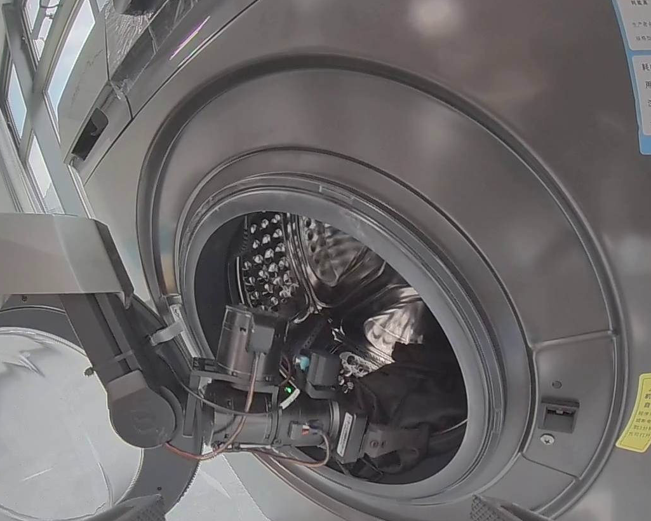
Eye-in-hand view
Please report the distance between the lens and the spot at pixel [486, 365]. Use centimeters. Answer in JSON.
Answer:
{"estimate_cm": 17.1}
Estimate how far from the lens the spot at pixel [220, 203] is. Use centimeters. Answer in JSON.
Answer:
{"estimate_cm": 24.7}
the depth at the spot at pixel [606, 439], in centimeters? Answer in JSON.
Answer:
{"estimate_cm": 13.1}
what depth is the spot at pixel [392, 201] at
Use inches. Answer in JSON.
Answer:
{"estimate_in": 6.9}
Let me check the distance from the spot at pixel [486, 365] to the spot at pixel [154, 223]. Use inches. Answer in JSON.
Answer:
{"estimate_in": 12.6}
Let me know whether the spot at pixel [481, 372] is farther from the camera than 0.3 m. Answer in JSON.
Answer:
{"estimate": false}
